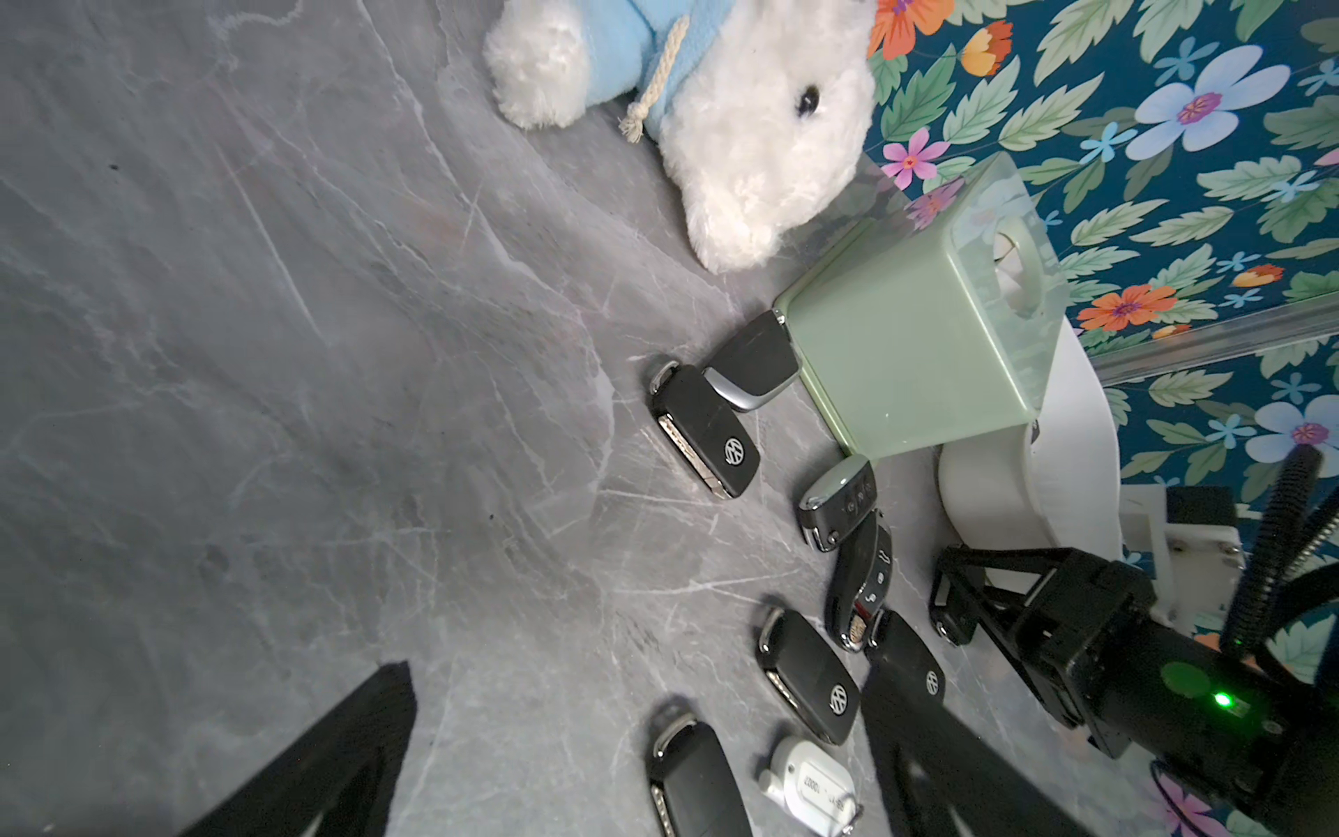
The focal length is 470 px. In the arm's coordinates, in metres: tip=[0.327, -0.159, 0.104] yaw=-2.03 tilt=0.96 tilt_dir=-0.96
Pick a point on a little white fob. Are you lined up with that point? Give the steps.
Little white fob: pixel (806, 782)
Going straight down, the gripper lands at: (503, 647)
Offset right in the picture ≈ 0.141 m
Offset up in the picture ≈ -0.060 m
Picture right, in the arm's axes = (cos(yaw), sin(yaw)) = (cos(-2.03), sin(-2.03)) = (-0.443, -0.896)
Picture up, in the arm's axes = (-sin(yaw), cos(yaw)) = (0.896, -0.443)
Move = offset right × picture right + offset up × picture up = 0.141 × (-0.443, -0.896) + (-0.060) × (0.896, -0.443) = (-0.116, -0.100) m
Goal = tip + move = (0.327, -0.159) + (-0.116, -0.100) = (0.211, -0.259) m
Distance to move = √((-0.116)² + (-0.100)²) = 0.153 m
Lined up (within 0.02 m)? 0.153 ≥ 0.02, so no
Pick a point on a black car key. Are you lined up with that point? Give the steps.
Black car key: pixel (806, 672)
Going straight down, the gripper lands at: (503, 647)
Offset right in the picture ≈ 0.143 m
Offset up in the picture ≈ -0.016 m
Picture right, in the arm's axes = (cos(yaw), sin(yaw)) = (cos(-2.03), sin(-2.03)) = (-0.443, -0.896)
Picture up, in the arm's axes = (-sin(yaw), cos(yaw)) = (0.896, -0.443)
Move = offset right × picture right + offset up × picture up = 0.143 × (-0.443, -0.896) + (-0.016) × (0.896, -0.443) = (-0.078, -0.121) m
Goal = tip + move = (0.327, -0.159) + (-0.078, -0.121) = (0.249, -0.280) m
Distance to move = √((-0.078)² + (-0.121)²) = 0.144 m
Lined up (within 0.02 m)? 0.144 ≥ 0.02, so no
